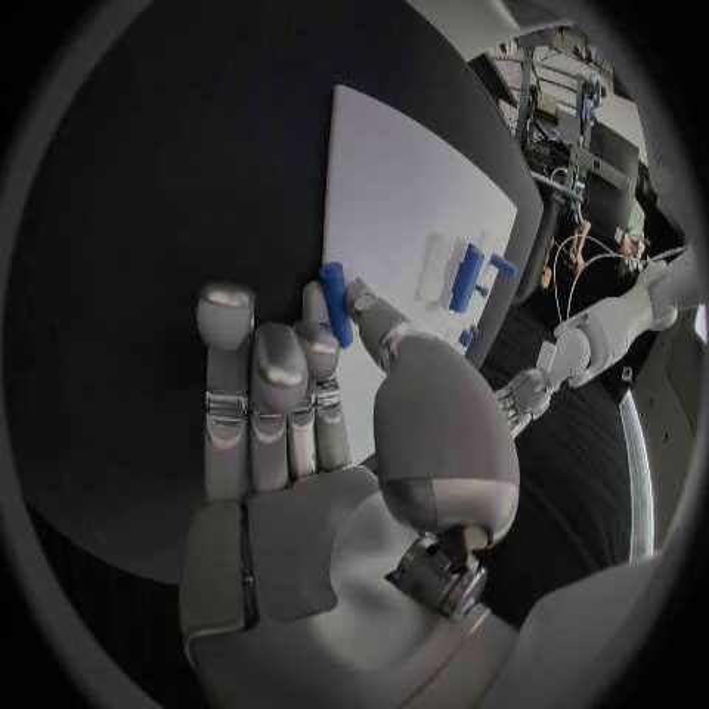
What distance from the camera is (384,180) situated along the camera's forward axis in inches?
4.22

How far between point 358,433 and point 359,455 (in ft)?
0.24

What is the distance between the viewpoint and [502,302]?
480 mm

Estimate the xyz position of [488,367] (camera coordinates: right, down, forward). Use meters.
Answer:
(1.127, 0.087, 1.369)

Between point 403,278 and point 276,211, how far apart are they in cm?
11.4

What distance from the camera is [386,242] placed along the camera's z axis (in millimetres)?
134

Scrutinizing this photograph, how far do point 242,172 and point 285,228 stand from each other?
0.03 metres

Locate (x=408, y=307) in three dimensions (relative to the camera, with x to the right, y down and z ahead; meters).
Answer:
(0.060, -0.036, 0.190)

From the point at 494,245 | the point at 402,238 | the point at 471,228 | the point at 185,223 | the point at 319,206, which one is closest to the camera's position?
the point at 185,223

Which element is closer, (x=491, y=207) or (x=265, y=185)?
(x=265, y=185)

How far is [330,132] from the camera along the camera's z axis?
7.8 cm

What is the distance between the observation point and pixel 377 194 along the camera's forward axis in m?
0.11

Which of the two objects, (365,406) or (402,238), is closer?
(402,238)

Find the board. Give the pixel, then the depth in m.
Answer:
(401, 177), 0.112 m

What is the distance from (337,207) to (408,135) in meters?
0.07

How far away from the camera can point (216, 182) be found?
0.07 m

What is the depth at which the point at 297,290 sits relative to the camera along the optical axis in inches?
4.69

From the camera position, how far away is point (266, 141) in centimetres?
6.7
